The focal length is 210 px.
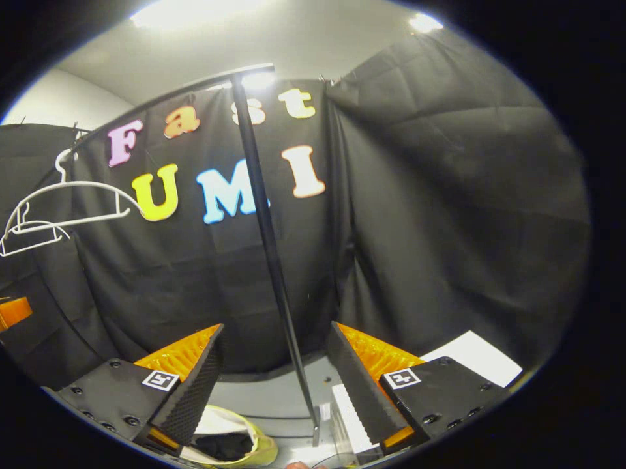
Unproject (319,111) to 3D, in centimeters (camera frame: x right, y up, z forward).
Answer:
(7.5, 87.1, 110.7)

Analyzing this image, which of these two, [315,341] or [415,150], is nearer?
[415,150]

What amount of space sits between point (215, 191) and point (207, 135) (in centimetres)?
43.2

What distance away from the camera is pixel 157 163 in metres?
0.953

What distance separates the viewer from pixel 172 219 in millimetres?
999

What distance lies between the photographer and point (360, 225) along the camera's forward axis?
39.61 inches

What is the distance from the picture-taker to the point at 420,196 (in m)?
0.749

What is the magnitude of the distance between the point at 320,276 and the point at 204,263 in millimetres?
676

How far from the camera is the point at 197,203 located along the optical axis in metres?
1.049

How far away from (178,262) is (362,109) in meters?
1.418

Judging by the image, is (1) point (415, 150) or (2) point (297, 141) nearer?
(1) point (415, 150)

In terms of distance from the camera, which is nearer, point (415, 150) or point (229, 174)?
point (415, 150)

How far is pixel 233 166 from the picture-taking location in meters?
1.088

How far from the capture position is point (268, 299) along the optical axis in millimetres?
1163

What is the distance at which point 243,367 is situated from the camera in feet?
3.793

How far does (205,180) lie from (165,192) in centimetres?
27.2

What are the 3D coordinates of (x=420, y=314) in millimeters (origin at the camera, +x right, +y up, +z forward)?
(480, -381, 760)

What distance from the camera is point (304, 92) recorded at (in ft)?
3.551

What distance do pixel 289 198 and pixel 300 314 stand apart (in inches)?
29.59

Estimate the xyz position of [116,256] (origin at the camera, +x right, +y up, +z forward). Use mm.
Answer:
(-1230, -153, 881)

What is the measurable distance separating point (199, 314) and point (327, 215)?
1039mm
